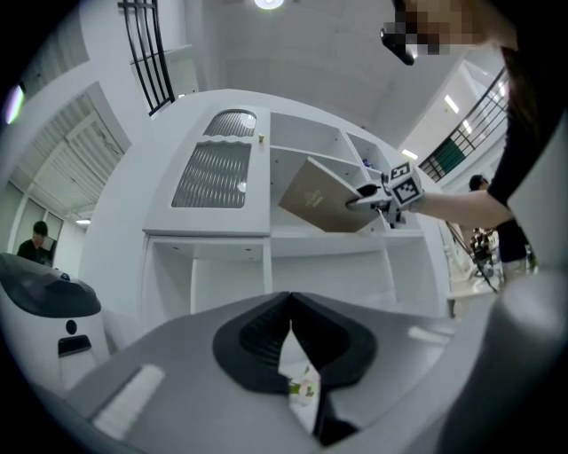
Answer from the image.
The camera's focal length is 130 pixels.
> Check: point (351,175) nearer than 0.25 metres to camera?
no
> Report the depth value at point (367,254).
approximately 0.653 metres
> which one is more distant point (250,246) or point (390,278)
point (390,278)
> Say how much deeper point (373,274) sits than point (309,153).
approximately 0.147 metres
> How far is point (351,175) from point (309,153)?
approximately 0.245 metres
> What depth does the camera see point (320,131) at?
approximately 0.666 metres
> Estimate how far point (390,278) lies from point (367,254) in the physical scene.
approximately 0.211 metres
